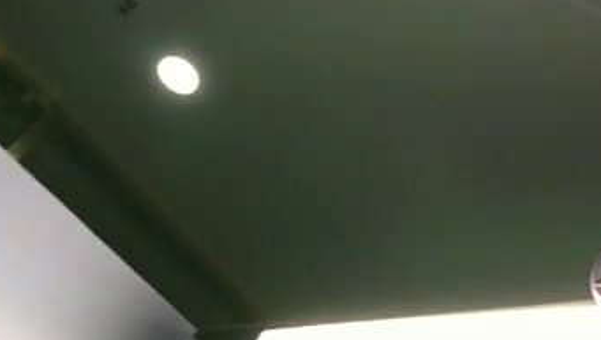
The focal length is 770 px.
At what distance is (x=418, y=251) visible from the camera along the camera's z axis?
2.404 meters

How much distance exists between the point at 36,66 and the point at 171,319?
1888mm

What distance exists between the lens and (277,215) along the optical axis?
2578 millimetres

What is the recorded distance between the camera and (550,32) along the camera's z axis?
65.85 inches

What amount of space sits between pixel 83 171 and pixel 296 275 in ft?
2.617

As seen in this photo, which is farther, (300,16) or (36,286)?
(300,16)

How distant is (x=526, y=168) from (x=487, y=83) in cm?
28.5

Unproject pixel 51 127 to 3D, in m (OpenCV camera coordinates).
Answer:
(-0.792, -0.134, 2.649)

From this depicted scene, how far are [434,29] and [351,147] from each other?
512mm

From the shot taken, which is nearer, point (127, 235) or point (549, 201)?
point (549, 201)

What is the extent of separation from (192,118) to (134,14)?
358 millimetres

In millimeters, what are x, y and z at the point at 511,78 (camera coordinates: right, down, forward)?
(508, -221, 1799)

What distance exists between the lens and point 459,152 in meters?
2.042

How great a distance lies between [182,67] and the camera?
2.273 metres

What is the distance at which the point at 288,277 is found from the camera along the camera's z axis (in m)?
2.807

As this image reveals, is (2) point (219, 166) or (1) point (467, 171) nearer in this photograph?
(1) point (467, 171)

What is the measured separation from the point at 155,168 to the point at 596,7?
5.211 feet

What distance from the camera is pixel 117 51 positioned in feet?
7.732

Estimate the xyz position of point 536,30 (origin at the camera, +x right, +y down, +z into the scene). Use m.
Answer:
(0.533, -0.315, 1.684)

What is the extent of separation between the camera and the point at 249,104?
89.15 inches

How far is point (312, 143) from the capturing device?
7.419 ft

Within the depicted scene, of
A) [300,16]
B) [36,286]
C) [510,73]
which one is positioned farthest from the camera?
[300,16]

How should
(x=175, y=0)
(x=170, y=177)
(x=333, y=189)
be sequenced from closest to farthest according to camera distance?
(x=175, y=0) → (x=333, y=189) → (x=170, y=177)
